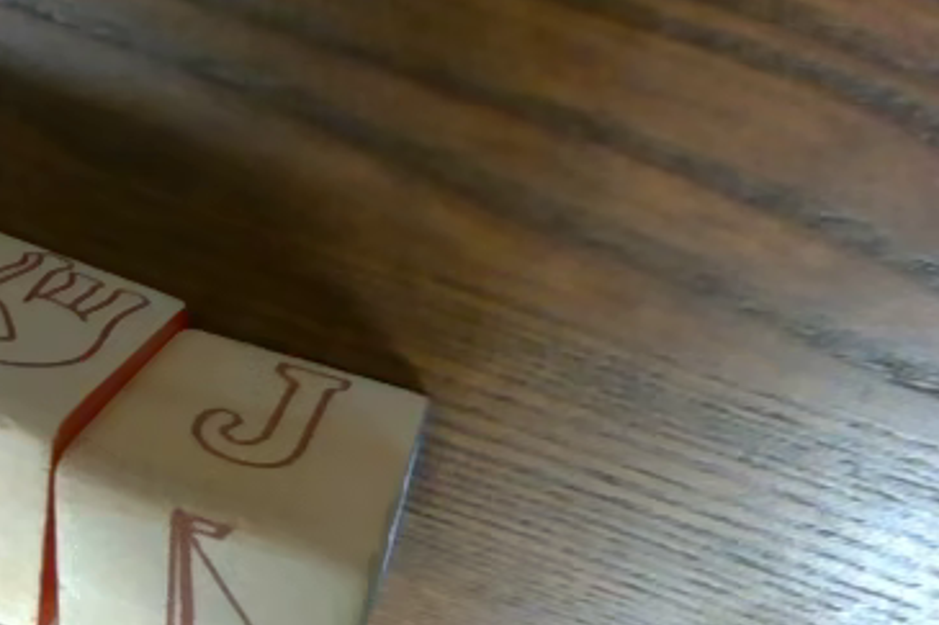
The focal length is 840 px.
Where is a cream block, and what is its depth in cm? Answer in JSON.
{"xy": [235, 469], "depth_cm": 8.0}
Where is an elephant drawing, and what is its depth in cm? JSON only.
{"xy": [29, 312], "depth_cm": 8.7}
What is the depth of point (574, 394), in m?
0.095
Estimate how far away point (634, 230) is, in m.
0.085
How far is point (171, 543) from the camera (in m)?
0.077
